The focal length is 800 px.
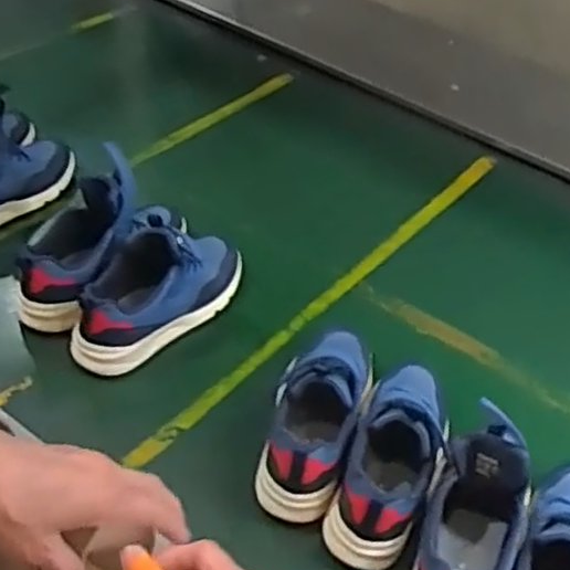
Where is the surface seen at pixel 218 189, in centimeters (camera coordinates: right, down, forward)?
(-8.9, -12.7, 106.7)

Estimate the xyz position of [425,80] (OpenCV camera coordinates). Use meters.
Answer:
(0.220, -0.320, 1.247)

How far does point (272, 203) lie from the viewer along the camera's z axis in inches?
41.05

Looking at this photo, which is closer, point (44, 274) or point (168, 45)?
point (44, 274)

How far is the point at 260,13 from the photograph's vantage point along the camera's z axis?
1384 mm

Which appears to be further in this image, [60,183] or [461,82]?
[461,82]

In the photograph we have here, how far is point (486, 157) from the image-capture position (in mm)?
1133

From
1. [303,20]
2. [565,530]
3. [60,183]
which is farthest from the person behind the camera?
[303,20]

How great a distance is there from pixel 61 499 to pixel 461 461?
1.081ft

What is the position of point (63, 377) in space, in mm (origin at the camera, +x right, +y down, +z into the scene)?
(-223, 93, 810)

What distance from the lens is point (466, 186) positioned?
1.102 metres

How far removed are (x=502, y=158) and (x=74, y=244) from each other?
0.616m

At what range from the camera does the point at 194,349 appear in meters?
0.854

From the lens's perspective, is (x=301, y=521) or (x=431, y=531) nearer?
(x=431, y=531)

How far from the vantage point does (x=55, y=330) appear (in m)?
0.829

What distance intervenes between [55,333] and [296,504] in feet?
1.027

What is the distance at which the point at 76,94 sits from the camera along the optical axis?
1.197m

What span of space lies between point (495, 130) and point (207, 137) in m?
0.416

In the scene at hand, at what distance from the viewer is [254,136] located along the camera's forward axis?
113.4 centimetres

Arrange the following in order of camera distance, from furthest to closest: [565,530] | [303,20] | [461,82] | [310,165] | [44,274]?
1. [303,20]
2. [461,82]
3. [310,165]
4. [44,274]
5. [565,530]

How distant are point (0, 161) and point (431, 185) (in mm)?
545

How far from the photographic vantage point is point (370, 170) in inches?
43.05

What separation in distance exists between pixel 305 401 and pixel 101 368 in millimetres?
207
